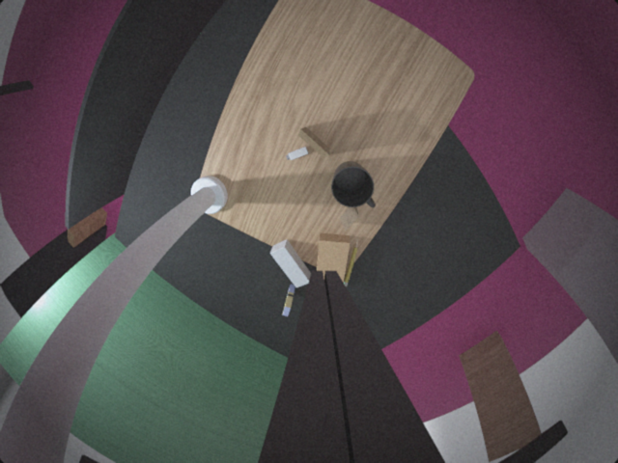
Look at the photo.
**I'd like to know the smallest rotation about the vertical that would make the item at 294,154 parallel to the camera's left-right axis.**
22 degrees.

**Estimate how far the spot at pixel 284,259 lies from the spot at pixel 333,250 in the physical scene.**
11.9 cm.

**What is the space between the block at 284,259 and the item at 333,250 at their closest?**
1.3 cm.

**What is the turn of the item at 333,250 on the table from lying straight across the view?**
87 degrees.

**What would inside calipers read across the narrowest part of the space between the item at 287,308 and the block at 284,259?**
2.3 cm.

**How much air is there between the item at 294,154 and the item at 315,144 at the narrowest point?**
0.6 cm.

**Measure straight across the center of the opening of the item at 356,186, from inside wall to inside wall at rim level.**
7.4 cm.

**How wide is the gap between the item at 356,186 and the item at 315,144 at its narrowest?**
3.3 cm.

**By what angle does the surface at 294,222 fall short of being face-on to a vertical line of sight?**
0 degrees.

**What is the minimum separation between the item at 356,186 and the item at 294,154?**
6.4 cm.

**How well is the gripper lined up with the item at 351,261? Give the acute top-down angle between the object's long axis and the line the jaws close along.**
84 degrees.

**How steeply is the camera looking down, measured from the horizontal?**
61 degrees.

